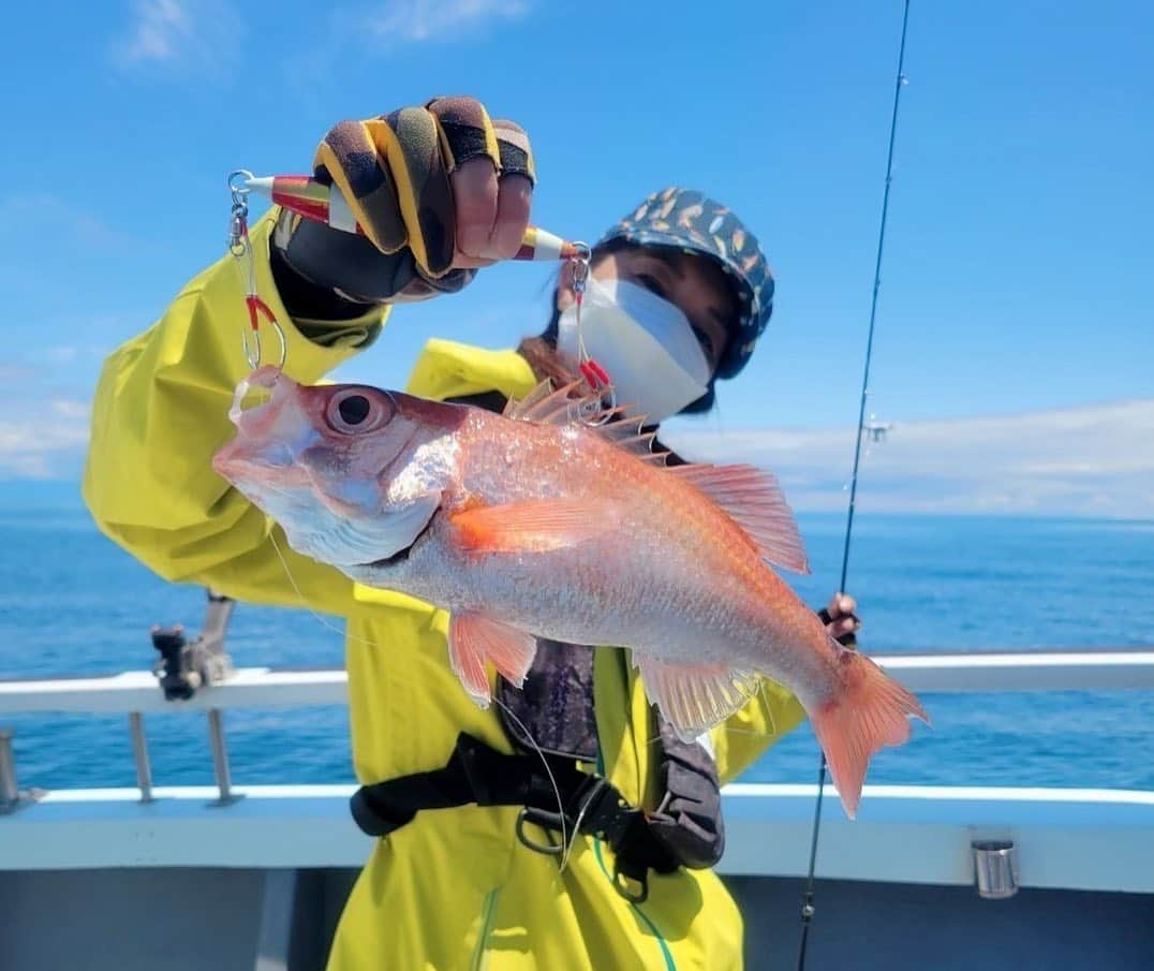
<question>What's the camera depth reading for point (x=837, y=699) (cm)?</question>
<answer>From the look of it, point (x=837, y=699) is 78.3 cm from the camera.</answer>
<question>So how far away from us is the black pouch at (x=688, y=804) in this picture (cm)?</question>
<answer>The z-distance from the camera to the black pouch at (x=688, y=804) is 95.6 cm.</answer>
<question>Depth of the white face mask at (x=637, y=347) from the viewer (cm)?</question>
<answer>Seen from the camera, the white face mask at (x=637, y=347) lies at a depth of 98.4 cm.</answer>
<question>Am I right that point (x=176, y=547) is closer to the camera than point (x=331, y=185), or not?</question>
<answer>no</answer>
